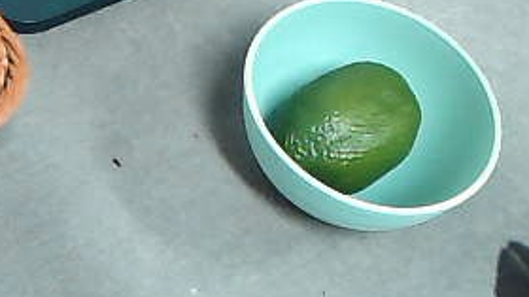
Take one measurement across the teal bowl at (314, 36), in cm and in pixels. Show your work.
Physical size ~ 12.0 cm
Edge pixels: (244, 113), (499, 113)
Apparent size = 499 - 244 = 255 px
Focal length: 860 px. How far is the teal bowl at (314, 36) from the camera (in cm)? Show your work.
Depth = focal length * physical size / apparent size = 860 * 12.0 / 255 = 40.5 cm
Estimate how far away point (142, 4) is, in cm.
47.4
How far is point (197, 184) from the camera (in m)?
0.412
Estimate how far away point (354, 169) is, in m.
0.387
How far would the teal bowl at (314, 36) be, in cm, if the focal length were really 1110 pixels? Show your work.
Depth = focal length * physical size / apparent size = 1110 * 12.0 / 255 = 52.2 cm
